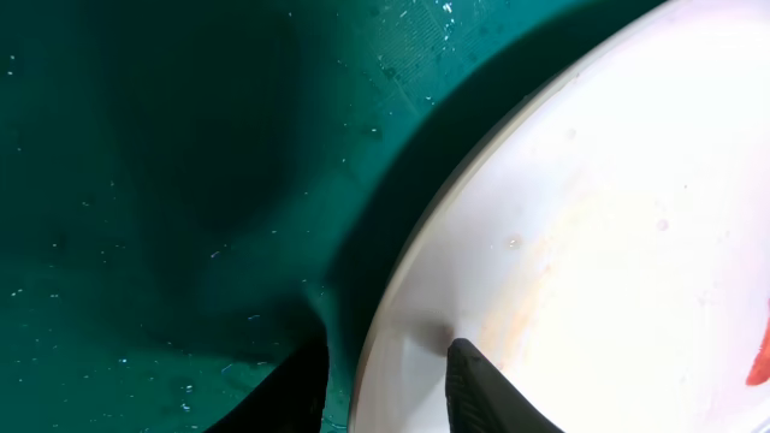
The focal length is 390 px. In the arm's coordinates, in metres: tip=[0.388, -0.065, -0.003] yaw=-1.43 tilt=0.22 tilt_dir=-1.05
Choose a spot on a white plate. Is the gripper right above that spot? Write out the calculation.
White plate: pixel (586, 260)
Where the gripper would land: (383, 355)
Error right in the image ≈ 0.052 m
Error up in the image ≈ 0.020 m
Image right, in the arm's axes = (cos(yaw), sin(yaw)) = (cos(-1.43), sin(-1.43)) = (0.140, -0.990)
Image up, in the arm's axes = (-sin(yaw), cos(yaw)) = (0.990, 0.140)
Move = error right × image right + error up × image up = 0.052 × (0.140, -0.990) + 0.020 × (0.990, 0.140) = (0.027, -0.049) m
New position = tip + move = (0.388, -0.065) + (0.027, -0.049) = (0.415, -0.114) m
Length of the move = √(0.027² + (-0.049)²) = 0.056 m
Lined up (within 0.02 m)? 0.056 ≥ 0.02, so no
